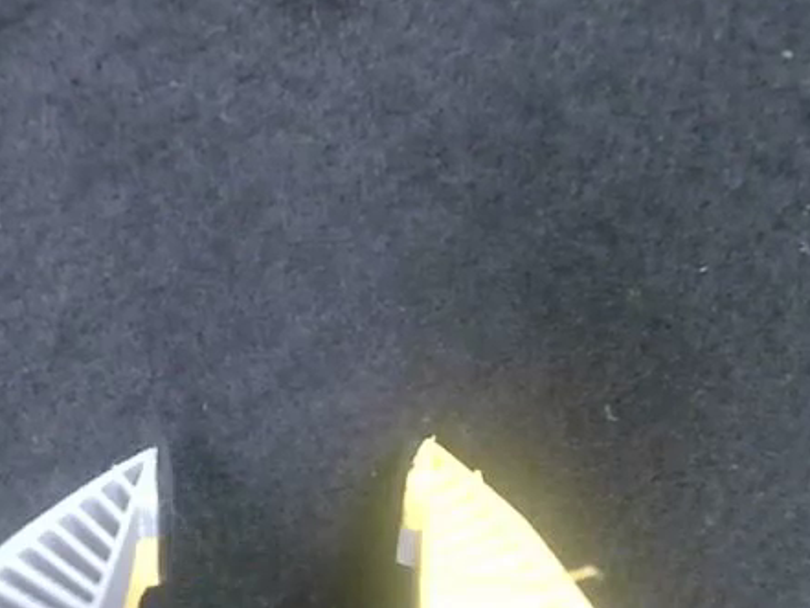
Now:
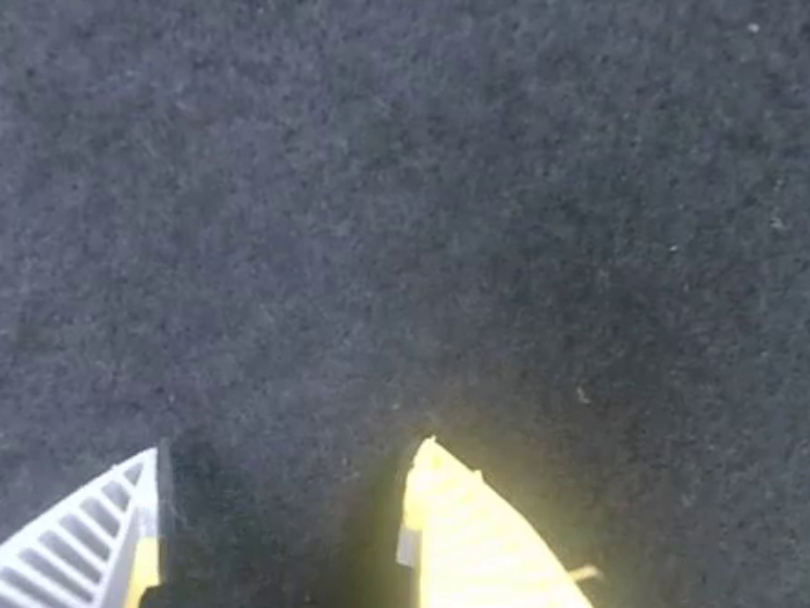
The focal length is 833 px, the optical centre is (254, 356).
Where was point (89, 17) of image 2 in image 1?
[136, 29]
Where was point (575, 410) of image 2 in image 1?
[602, 427]
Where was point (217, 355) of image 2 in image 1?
[251, 365]
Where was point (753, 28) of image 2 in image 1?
[788, 54]
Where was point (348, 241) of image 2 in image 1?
[384, 255]
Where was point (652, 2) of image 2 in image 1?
[690, 27]
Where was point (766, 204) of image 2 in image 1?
[795, 229]
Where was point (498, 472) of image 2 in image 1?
[524, 488]
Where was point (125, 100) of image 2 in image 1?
[169, 111]
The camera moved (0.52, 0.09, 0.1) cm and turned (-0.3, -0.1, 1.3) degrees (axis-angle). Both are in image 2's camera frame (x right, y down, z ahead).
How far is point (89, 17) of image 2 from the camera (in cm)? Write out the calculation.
In image 1: (136, 29)
Lens distortion: small
Corrected for the turn = (136, 29) rotated by (0.3, 0.1, -1.3) degrees = (130, 27)
Shift in x = 130 - 89 = 41 px
Pixels from centre = 130 - 254 = -124 px
Depth = (focal length * move right - pixels from centre * move ahead) / shift = (833 * 0.52 - (-124) * 0.1) / 41 = (433.16 - (-12.4)) / 41 = 445.56 / 41 = 10.9 cm
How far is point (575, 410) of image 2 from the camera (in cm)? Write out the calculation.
In image 1: (602, 427)
Lens distortion: small
Corrected for the turn = (602, 427) rotated by (0.3, 0.1, -1.3) degrees = (605, 415)
Shift in x = 605 - 575 = 30 px
Pixels from centre = 605 - 254 = 351 px
Depth = (focal length * move right - pixels from centre * move ahead) / shift = (833 * 0.52 - 351 * 0.1) / 30 = (433.16 - 35.1) / 30 = 398.06 / 30 = 13.3 cm
